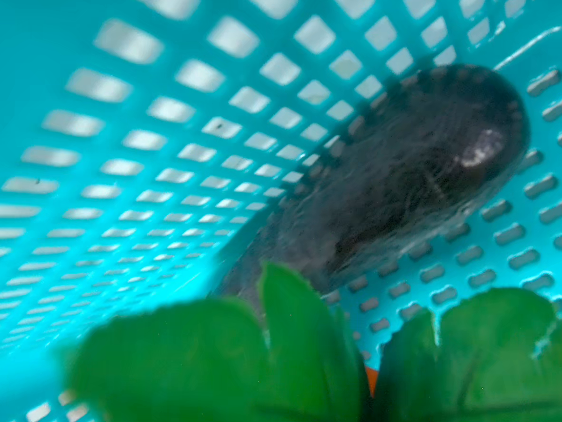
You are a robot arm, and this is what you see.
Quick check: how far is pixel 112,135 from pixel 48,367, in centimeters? 18.6 centimeters.
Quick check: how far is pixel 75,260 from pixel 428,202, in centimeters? 11.7 centimeters.
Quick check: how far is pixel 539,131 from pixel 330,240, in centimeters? 7.6 centimeters.
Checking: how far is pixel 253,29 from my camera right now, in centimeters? 6.5 centimeters.
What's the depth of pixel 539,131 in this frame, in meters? 0.091 meters.
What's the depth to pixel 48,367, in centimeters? 20.8 centimeters.
